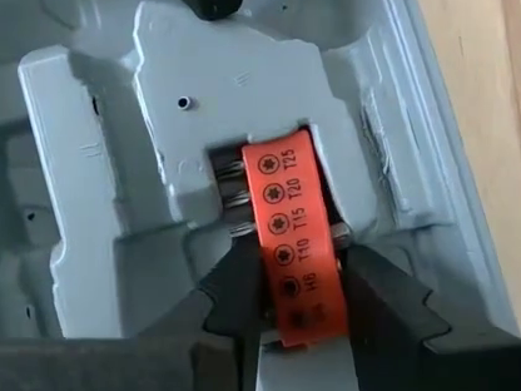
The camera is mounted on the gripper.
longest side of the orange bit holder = 0.04 meters
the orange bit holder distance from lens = 0.09 meters
